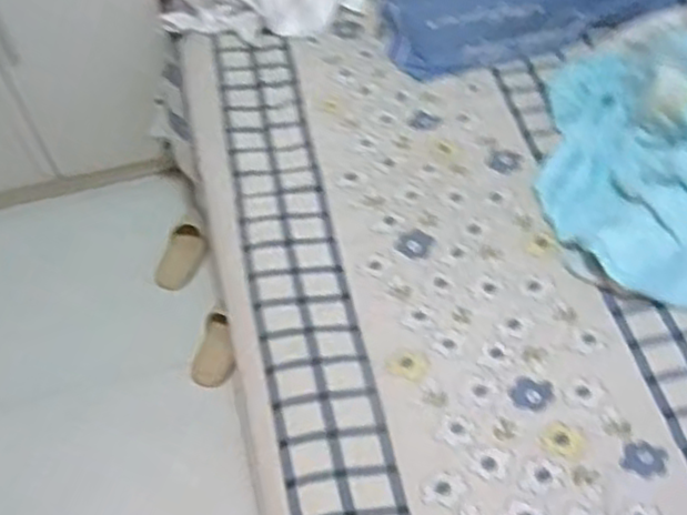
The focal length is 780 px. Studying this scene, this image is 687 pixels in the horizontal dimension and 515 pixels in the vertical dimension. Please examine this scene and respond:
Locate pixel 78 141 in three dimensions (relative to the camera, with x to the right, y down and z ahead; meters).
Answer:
(-0.601, -0.251, 1.881)

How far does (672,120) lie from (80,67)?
1.266 meters

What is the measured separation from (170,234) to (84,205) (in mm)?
246

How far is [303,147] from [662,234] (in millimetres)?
619

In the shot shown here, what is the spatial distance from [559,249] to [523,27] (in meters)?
0.516

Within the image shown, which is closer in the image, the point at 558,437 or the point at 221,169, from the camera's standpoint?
the point at 558,437

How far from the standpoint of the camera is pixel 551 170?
1.251 m

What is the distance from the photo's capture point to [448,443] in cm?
98.5

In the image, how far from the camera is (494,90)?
1446 mm

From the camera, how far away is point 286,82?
4.928ft

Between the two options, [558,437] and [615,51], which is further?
[615,51]

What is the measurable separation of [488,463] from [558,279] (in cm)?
32.4

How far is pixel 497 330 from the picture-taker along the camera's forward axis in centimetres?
109.9

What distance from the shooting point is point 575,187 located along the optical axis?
1.231 m

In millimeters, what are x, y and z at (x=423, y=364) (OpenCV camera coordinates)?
(113, 152, 1073)

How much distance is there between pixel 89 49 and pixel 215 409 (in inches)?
32.97

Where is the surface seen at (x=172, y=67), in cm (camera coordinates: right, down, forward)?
(-33.3, -36.4, 164.2)

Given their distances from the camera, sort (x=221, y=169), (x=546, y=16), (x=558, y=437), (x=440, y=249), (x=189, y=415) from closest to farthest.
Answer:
(x=558, y=437)
(x=440, y=249)
(x=221, y=169)
(x=546, y=16)
(x=189, y=415)

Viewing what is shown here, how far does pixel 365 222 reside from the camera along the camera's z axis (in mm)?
1250

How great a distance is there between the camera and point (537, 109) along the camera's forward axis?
4.579ft

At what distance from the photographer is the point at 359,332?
111.7cm

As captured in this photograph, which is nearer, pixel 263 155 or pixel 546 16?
pixel 263 155

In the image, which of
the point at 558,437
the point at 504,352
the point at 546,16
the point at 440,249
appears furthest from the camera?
the point at 546,16
